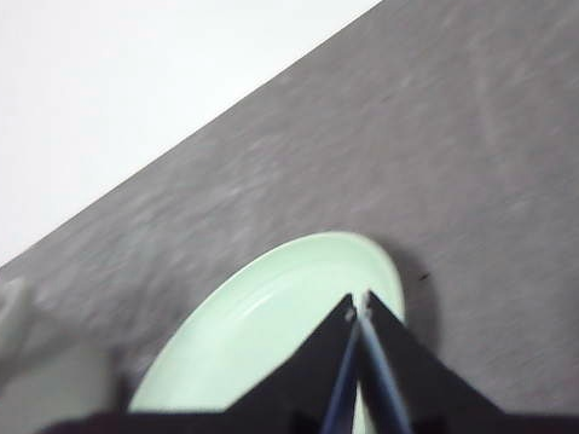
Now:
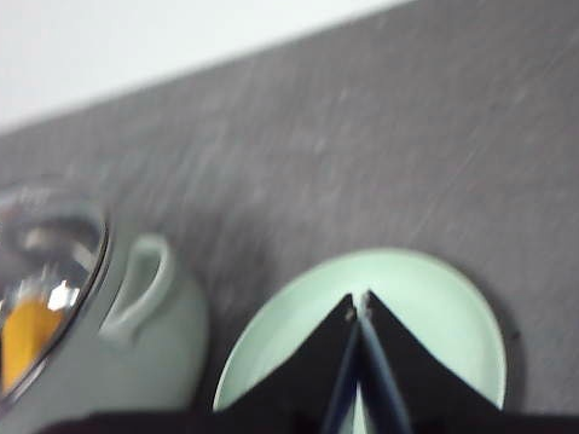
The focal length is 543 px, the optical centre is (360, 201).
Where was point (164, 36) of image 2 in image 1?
[91, 155]
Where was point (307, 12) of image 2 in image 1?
[218, 93]
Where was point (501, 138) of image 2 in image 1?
[392, 120]
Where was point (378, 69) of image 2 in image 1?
[284, 113]
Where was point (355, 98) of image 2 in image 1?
[265, 143]
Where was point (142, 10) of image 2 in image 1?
[62, 134]
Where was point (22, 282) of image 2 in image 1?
out of view
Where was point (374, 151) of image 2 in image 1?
[282, 177]
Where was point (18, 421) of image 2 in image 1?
out of view
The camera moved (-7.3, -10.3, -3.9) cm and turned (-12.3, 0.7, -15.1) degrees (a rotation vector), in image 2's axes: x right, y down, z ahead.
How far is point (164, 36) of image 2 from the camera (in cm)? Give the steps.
In image 1: (91, 155)
Lens distortion: small
Corrected for the turn = (91, 155) rotated by (12.3, -0.7, 15.1) degrees = (106, -41)
Parallax in y = -41 - 36 = -77 px
Pixels from centre = -41 - 201 = -242 px
Depth = (focal length × move down - pixels from centre × move ahead) / parallax = (543 × (-10.3) - (-242) × (-3.9)) / (-77) = (-5592.9 - 943.8) / (-77) = -6536.7 / (-77) = 84.9 cm
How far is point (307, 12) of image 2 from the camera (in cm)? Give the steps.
In image 1: (218, 93)
Lens distortion: small
Corrected for the turn = (218, 93) rotated by (12.3, -0.7, 15.1) degrees = (252, -73)
Parallax in y = -73 - 12 = -85 px
Pixels from centre = -73 - 201 = -274 px
Depth = (focal length × move down - pixels from centre × move ahead) / parallax = (543 × (-10.3) - (-274) × (-3.9)) / (-85) = (-5592.9 - 1068.6) / (-85) = -6661.5 / (-85) = 78.4 cm
